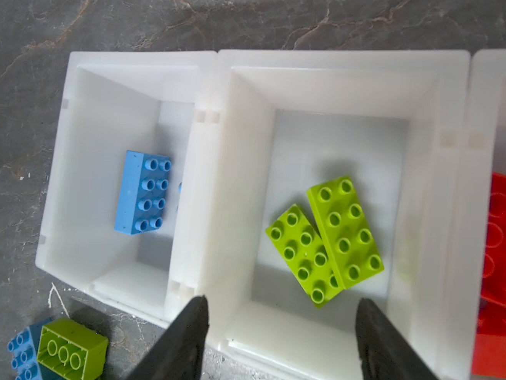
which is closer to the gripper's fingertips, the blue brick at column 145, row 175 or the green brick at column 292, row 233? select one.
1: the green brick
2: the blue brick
1: the green brick
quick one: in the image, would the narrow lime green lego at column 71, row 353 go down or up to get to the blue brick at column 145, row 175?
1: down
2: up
2: up
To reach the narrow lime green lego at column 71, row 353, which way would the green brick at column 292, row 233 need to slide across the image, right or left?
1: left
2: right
1: left
